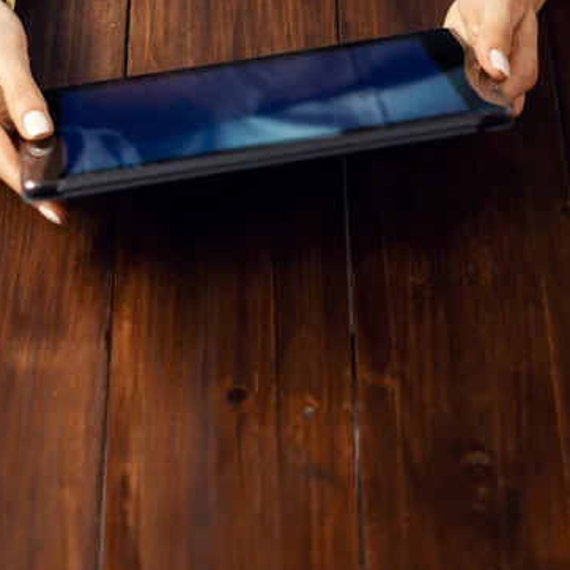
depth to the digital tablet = 36 in.
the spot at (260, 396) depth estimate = 37 in.
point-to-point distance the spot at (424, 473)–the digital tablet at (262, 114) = 8 in.
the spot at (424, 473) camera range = 36 in.
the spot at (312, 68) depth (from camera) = 38 in.
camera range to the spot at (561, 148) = 41 in.
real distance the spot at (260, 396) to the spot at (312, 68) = 7 in.
